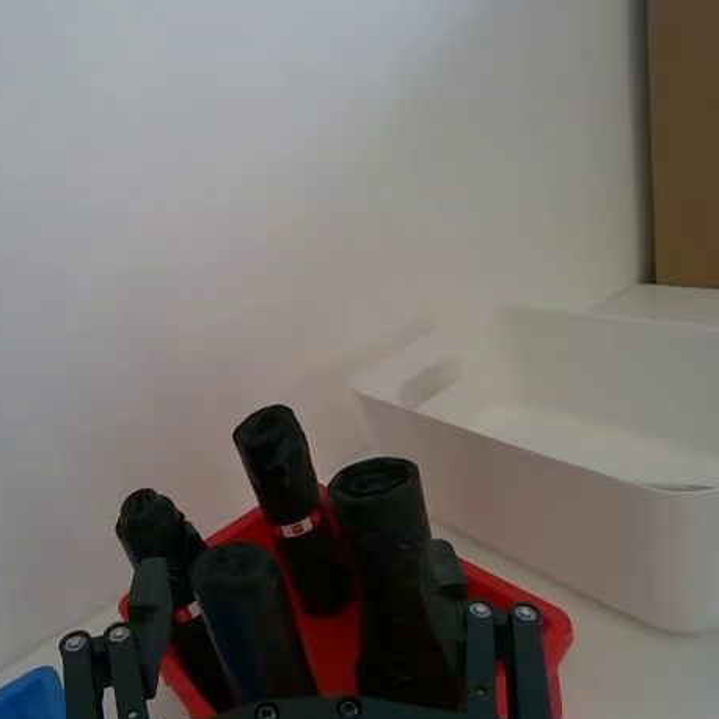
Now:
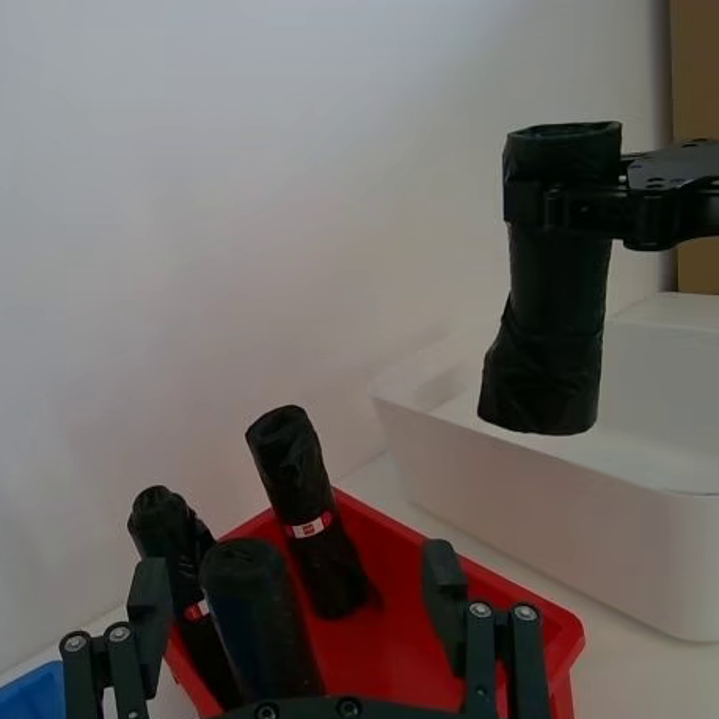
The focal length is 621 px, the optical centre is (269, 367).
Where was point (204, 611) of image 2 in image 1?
[195, 613]
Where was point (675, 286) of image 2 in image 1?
[653, 277]
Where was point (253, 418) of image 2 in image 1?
[240, 418]
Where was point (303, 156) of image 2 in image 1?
[286, 152]
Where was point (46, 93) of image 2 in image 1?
[24, 90]
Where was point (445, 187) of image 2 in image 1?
[427, 182]
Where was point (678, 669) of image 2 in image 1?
[663, 659]
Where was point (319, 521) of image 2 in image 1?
[308, 521]
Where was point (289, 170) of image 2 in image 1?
[272, 166]
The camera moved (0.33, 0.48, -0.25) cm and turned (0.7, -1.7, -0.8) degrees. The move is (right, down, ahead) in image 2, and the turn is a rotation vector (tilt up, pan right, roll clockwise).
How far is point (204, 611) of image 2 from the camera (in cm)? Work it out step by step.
Match in image 1: (195, 613)
Lens distortion: small
With the camera's turn undone = (195, 613) rotated by (-0.7, 1.7, 0.8) degrees = (210, 620)
Parallax in y = 620 - 611 = 9 px, too small to triangulate
Estimated depth ≈ 37.1 cm
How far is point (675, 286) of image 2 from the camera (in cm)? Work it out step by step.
Match in image 1: (653, 277)
Lens distortion: small
With the camera's turn undone = (653, 277) rotated by (-0.7, 1.7, 0.8) degrees = (679, 289)
Parallax in x = 679 - 675 = 4 px, too small to triangulate
Estimated depth ≈ 84.5 cm
